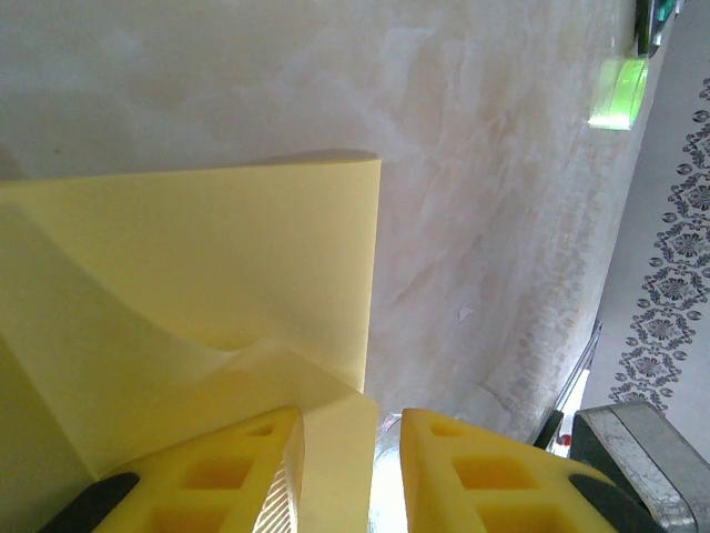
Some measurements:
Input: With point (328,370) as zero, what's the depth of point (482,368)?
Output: It's 10.5cm farther away.
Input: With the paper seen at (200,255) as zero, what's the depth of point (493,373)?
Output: It's 15.9cm farther away.
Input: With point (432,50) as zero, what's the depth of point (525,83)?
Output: It's 5.3cm farther away.
